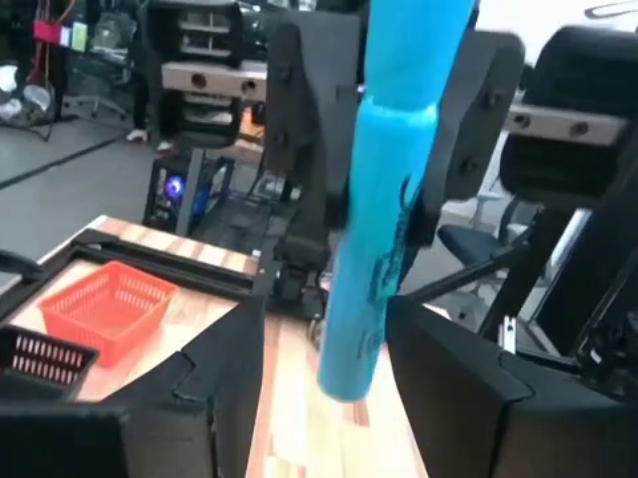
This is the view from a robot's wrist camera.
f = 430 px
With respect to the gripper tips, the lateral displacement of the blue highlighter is 0.013 meters to the right.
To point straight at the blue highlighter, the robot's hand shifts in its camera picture up.
